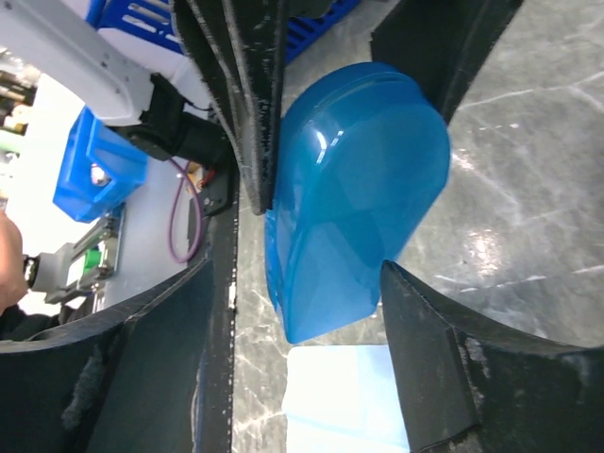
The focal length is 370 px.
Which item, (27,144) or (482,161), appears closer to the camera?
(482,161)

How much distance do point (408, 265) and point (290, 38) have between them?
0.989 feet

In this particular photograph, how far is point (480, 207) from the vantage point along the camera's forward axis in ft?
0.818

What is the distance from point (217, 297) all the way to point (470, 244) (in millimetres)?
315

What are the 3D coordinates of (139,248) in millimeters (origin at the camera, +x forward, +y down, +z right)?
(702, 46, -322)

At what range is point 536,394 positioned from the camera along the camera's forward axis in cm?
5.1

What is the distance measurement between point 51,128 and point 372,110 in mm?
2535

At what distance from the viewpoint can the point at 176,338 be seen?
10.7 cm

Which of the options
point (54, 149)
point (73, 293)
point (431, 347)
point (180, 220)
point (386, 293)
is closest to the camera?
point (431, 347)

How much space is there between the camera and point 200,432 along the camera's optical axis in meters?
0.416

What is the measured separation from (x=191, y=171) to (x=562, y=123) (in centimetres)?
50.3

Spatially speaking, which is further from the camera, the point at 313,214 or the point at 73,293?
the point at 73,293

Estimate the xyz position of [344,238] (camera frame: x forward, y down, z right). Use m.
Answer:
(0.126, 0.005, 0.012)

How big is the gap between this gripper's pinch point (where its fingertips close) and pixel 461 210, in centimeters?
15.9

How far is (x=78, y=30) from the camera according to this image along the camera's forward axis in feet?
1.084

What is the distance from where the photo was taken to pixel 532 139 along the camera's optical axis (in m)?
0.234

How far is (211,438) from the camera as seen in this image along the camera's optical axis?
15.81 inches

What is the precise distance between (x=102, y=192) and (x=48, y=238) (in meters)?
1.036

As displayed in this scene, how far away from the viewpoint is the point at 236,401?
15.37 inches

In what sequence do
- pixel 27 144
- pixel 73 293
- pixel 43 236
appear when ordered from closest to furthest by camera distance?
pixel 73 293
pixel 43 236
pixel 27 144

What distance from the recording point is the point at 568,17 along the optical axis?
0.774 feet

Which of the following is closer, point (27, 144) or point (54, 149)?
point (54, 149)

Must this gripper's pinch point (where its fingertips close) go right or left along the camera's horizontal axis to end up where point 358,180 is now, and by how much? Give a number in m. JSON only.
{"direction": "right", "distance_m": 0.020}

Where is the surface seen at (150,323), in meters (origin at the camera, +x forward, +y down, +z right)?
(0.090, 0.024, -0.039)

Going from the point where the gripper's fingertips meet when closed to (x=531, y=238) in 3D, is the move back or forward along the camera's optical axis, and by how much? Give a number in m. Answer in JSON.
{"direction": "forward", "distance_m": 0.073}

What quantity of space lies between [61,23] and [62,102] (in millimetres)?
2091

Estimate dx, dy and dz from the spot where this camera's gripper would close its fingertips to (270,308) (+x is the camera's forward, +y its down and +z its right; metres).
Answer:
(0.236, 0.068, -0.035)
